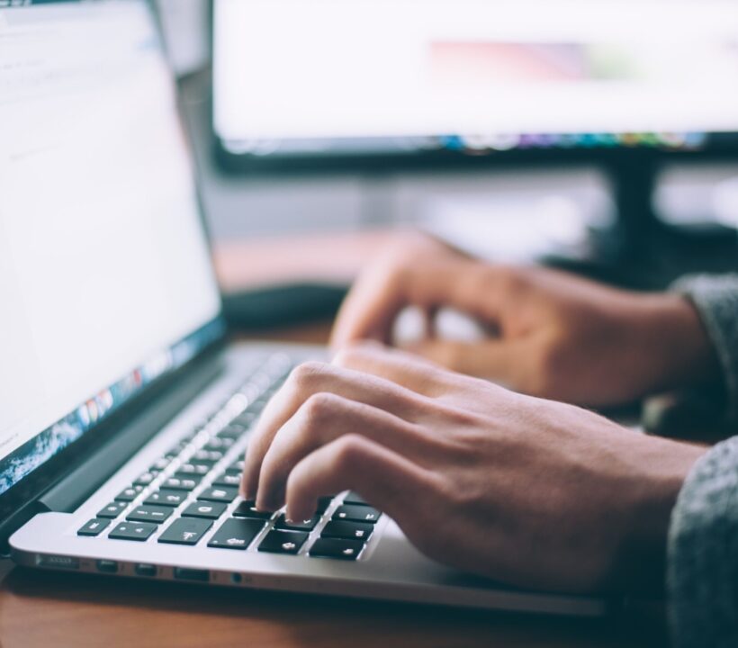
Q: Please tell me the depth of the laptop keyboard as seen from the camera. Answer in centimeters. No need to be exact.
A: Approx. 49 centimetres.
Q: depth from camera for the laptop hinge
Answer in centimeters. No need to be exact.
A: Approx. 55 centimetres.
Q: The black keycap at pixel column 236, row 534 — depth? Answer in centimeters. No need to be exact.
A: Approx. 46 centimetres.
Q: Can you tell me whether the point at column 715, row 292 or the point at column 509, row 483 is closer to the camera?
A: The point at column 509, row 483.
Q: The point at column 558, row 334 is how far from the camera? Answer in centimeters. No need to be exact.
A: Approx. 62 centimetres.
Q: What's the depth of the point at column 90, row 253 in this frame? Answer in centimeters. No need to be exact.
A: Approx. 56 centimetres.
